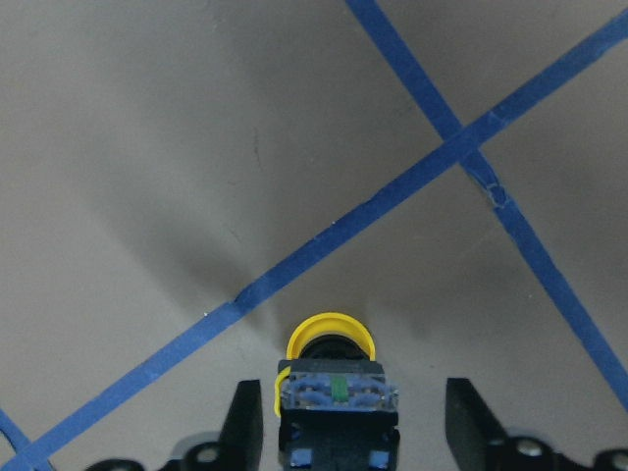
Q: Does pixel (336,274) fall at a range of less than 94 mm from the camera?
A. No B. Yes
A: A
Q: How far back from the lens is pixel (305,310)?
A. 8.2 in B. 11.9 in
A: A
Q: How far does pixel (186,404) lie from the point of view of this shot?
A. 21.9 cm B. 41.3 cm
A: A
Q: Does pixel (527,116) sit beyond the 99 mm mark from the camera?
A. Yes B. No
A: A
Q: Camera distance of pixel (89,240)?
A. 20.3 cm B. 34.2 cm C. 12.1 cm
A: A
